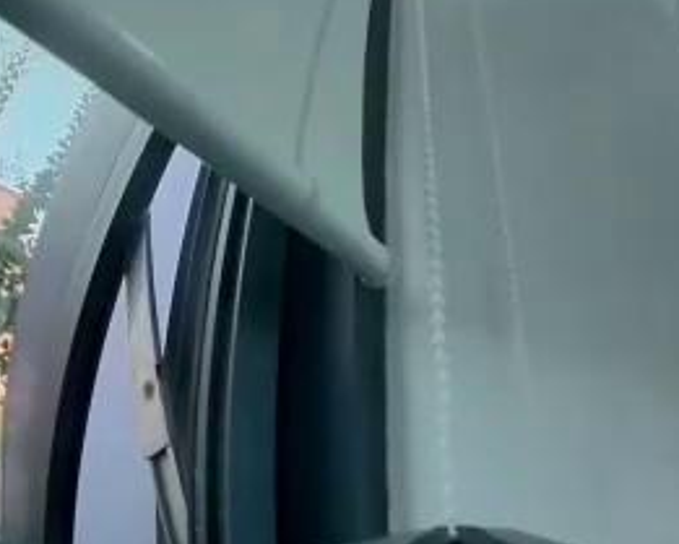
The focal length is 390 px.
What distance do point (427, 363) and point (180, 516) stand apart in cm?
16.8

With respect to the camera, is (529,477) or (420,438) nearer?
(529,477)

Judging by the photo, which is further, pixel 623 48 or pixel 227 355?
pixel 623 48

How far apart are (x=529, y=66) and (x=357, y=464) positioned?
0.288 m

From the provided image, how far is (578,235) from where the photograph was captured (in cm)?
18.9

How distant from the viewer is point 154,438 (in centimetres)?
22.3

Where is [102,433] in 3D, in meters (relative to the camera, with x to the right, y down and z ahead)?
(-0.189, 0.116, 0.282)

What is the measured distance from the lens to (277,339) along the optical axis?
208mm

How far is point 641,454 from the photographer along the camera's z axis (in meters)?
0.132

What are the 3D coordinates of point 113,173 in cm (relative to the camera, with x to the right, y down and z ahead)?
(-19.1, -8.5, 32.8)

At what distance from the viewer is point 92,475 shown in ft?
0.908

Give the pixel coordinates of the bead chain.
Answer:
[435,256]

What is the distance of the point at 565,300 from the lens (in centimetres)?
18.1

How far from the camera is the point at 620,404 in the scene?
0.479ft

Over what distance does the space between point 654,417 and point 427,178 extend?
20.3 cm

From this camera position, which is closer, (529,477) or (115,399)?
(529,477)

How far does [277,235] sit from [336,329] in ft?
0.204

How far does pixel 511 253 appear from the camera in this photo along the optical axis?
20.9 cm
